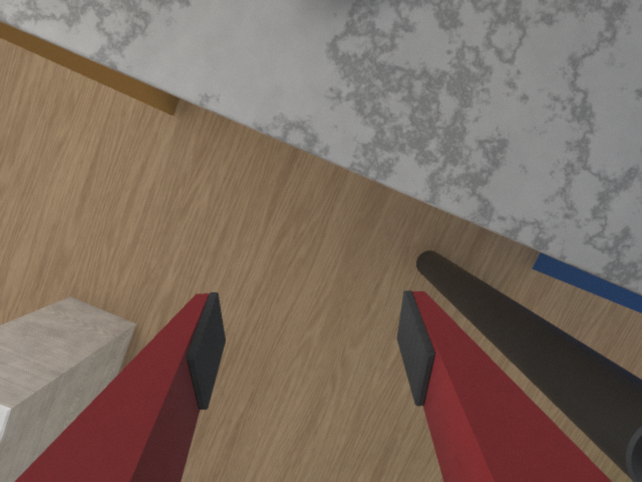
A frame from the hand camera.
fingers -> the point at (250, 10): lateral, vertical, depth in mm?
left by 52, up by 72, forward by 324

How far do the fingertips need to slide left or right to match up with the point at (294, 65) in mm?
left by 14

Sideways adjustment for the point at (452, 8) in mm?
right by 126

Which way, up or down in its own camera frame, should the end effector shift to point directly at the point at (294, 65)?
up

